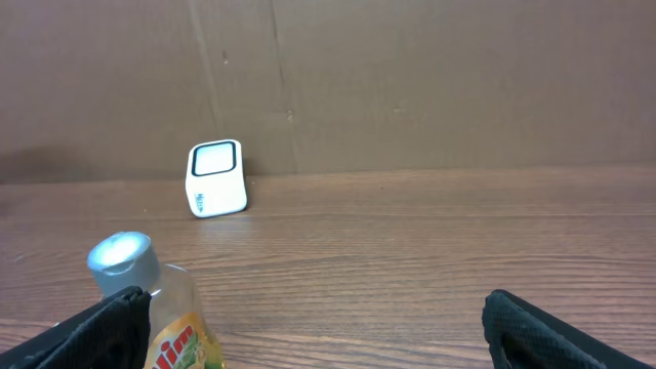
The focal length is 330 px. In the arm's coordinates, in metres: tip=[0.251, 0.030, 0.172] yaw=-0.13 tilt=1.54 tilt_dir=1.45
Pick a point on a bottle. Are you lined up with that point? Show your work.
Bottle: pixel (124, 264)
Where the gripper would land if lowered vertically: below the image
Gap right in the image ≈ -0.108 m
Gap up in the image ≈ 0.065 m
Image right, in the arm's axes = (cos(yaw), sin(yaw)) = (cos(-0.13), sin(-0.13)) = (0.992, -0.130)
Image up, in the arm's axes = (-sin(yaw), cos(yaw)) = (0.130, 0.992)
Move = gap right × image right + gap up × image up = -0.108 × (0.992, -0.130) + 0.065 × (0.130, 0.992) = (-0.099, 0.079) m
New position = tip + move = (0.251, 0.030) + (-0.099, 0.079) = (0.152, 0.109) m
Length of the move = √((-0.099)² + 0.079²) = 0.127 m
Lined up (within 0.02 m)? 0.127 ≥ 0.02, so no
